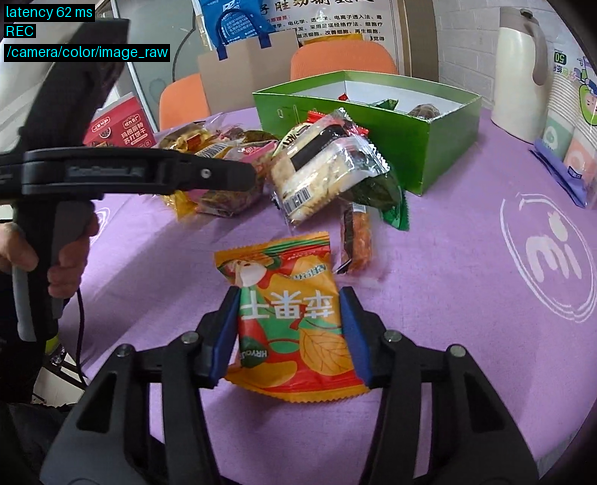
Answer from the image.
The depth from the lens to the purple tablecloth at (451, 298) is 12 centimetres.
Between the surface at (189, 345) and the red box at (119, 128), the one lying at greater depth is the red box at (119, 128).
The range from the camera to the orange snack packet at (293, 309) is 11 centimetres.
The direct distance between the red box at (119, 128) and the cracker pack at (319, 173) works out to 55 centimetres.
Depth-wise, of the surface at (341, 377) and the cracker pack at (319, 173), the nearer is the surface at (341, 377).
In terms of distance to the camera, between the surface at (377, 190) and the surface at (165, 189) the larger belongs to the surface at (377, 190).
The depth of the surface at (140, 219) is 24 centimetres.
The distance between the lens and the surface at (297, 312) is 11 centimetres.
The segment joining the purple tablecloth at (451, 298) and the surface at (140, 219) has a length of 32 centimetres.
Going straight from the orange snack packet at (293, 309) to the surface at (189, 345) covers 5 centimetres.
